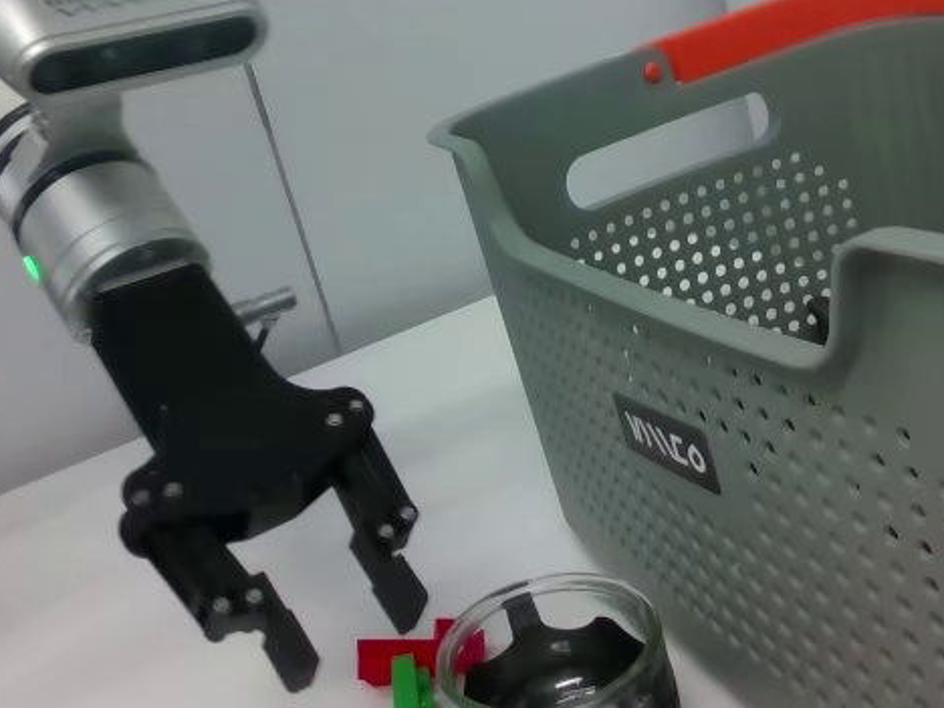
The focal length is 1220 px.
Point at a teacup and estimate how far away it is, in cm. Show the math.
Position in the image: (555, 674)
Endpoints: (442, 640), (664, 640)
Apparent size = 664 - 442 = 222 px
Real size: about 7.8 cm
Distance = focal length * real size / apparent size = 1220 * 7.8 / 222 = 42.9 cm
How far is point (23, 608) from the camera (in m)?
0.646
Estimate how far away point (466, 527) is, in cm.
59.4
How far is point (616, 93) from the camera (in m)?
0.573
